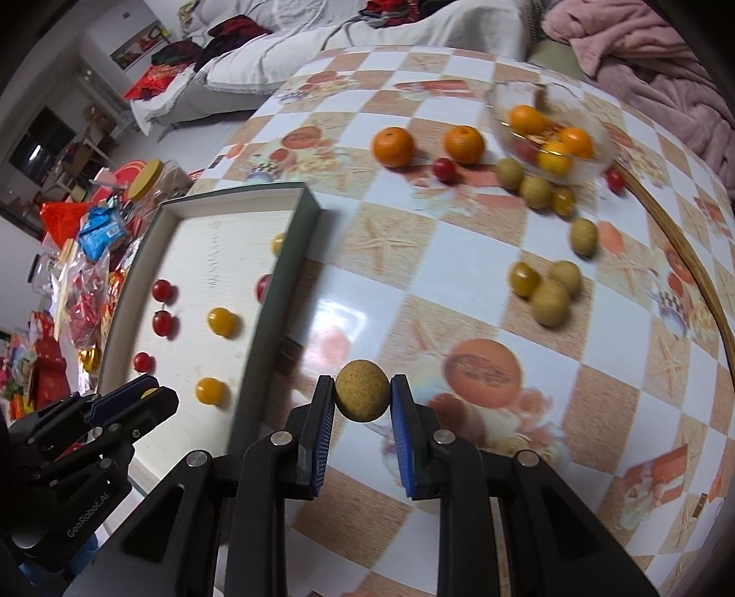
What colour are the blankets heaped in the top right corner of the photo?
Dusty pink

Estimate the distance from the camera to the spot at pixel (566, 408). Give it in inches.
About 5.4 in.

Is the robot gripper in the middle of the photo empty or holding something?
Holding something

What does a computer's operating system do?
It manages the computer's hardware and lets other programs run.

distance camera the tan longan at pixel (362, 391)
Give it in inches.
Close to 4.3 in.

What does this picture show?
A black robot gripper holds a small round brown fruit above a table with a checked cloth, a shallow tray and various other fruits.

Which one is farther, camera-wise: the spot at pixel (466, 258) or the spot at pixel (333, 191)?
I think the spot at pixel (333, 191).

